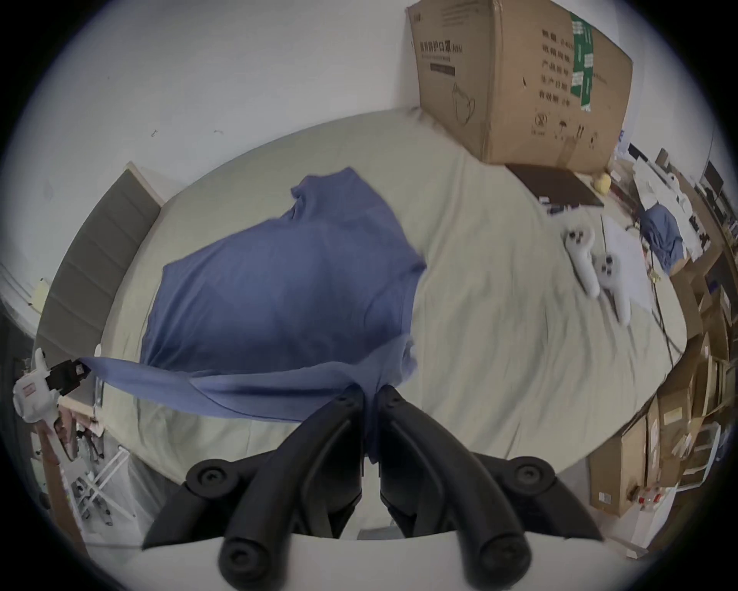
- camera to the spot at x=543, y=325 distance pls
1. 240 millimetres
2. 346 millimetres
- 1
- How far does the spot at x=211, y=266 lie from the point of view of this shot?
1. 397 millimetres
2. 190 millimetres
- 1
- Which object lies further away from the lens, the spot at x=474, y=178 or the spot at x=436, y=325?
1. the spot at x=436, y=325
2. the spot at x=474, y=178
- 2
- I wonder if the spot at x=221, y=246 is further away from the camera than the spot at x=499, y=193.
1. Yes
2. No
- 1
- Is it more than 500 millimetres from the camera to the spot at x=306, y=249?
1. Yes
2. No
- 2
